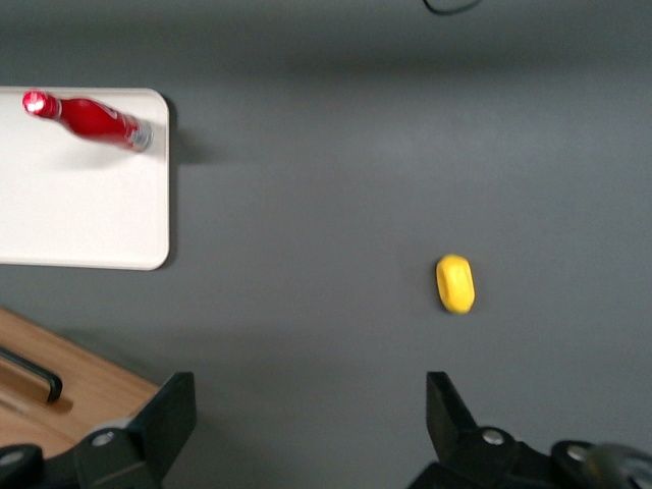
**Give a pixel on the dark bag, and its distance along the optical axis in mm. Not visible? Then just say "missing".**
missing

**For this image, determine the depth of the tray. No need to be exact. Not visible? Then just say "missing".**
597 mm

